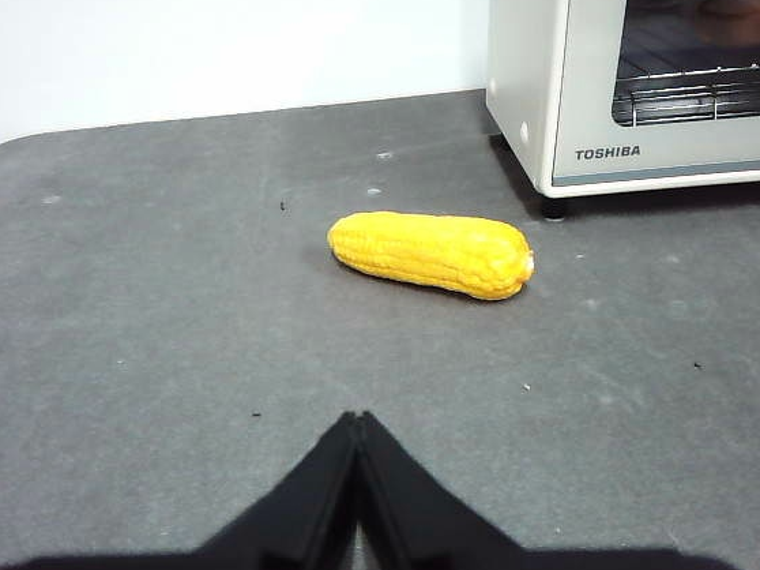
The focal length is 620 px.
How far does the hand have to reach forward to get level with the elongated bumpy yellow-orange vegetable?
A) 104 mm
B) 226 mm
C) 332 mm
D) 153 mm
B)
In order to align with the elongated bumpy yellow-orange vegetable, should the arm translate left or right?
A) right
B) left
A)
